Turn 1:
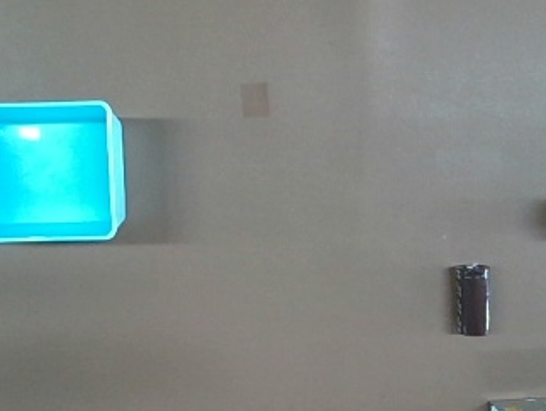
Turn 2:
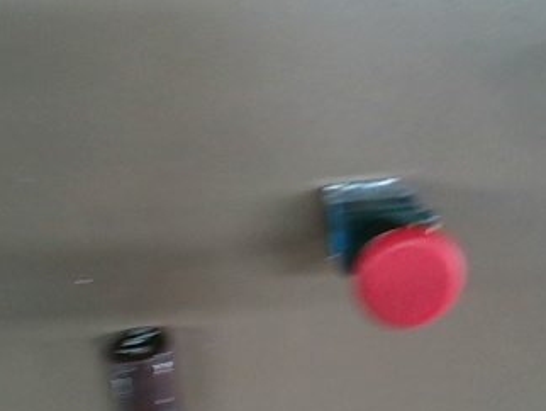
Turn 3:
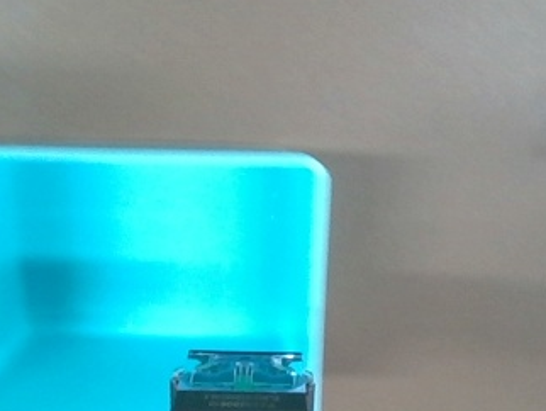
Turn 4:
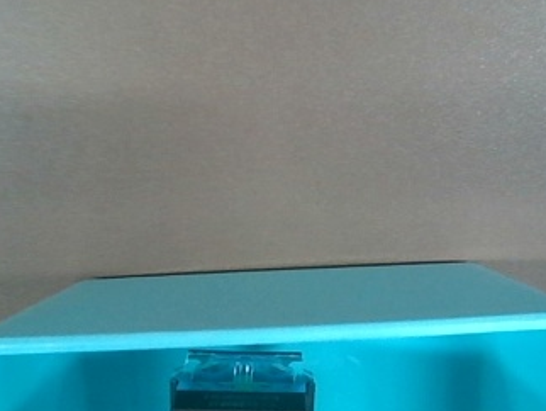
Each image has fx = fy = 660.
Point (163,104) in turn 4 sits one hundred ninety-five millimetres from the camera.
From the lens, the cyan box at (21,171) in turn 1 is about five hundred ninety-one millimetres away.
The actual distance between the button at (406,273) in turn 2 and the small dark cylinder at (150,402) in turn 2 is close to one hundred forty millimetres.
